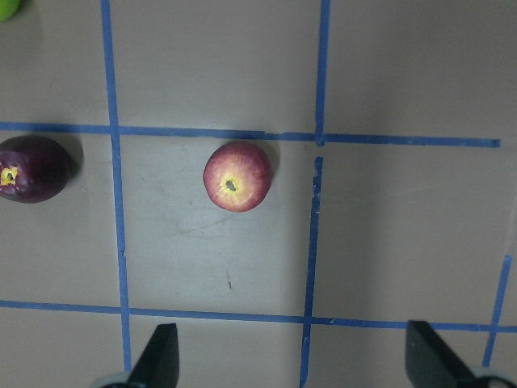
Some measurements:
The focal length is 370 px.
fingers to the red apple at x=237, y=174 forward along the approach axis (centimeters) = 23.4
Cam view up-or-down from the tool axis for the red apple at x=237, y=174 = up
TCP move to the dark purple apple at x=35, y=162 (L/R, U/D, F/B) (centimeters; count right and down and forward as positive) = (-24.9, -6.6, +23.6)
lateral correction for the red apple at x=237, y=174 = left
